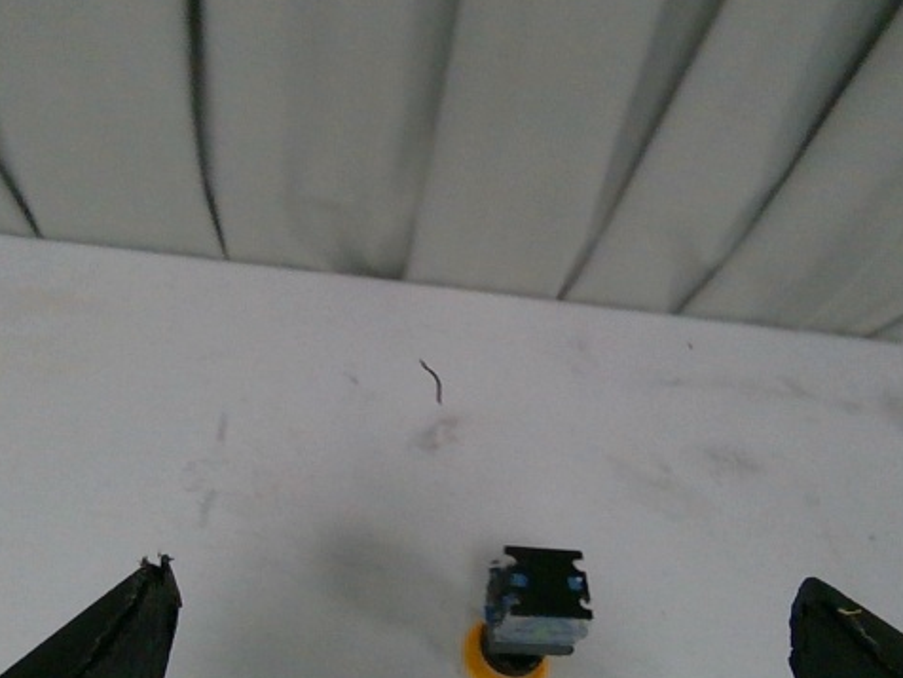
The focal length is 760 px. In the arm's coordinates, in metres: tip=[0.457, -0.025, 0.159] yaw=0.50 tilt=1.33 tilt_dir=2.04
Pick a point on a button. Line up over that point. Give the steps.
Button: at (532, 618)
Going straight down, the gripper lands: below the image
Gap right in the image ~ 0.060 m
Gap up in the image ~ 0.089 m
Image right, in the arm's axes = (cos(yaw), sin(yaw)) = (cos(0.50), sin(0.50)) = (0.878, 0.479)
Image up, in the arm's axes = (-sin(yaw), cos(yaw)) = (-0.479, 0.878)
Move = gap right * image right + gap up * image up = 0.060 * (0.878, 0.479) + 0.089 * (-0.479, 0.878) = (0.010, 0.107) m
Target = tip + move = (0.457, -0.025) + (0.010, 0.107) = (0.467, 0.082) m
Distance to move = sqrt(0.010**2 + 0.107**2) = 0.107 m
Lined up already (within 0.02 m)? 0.107 >= 0.02, so no
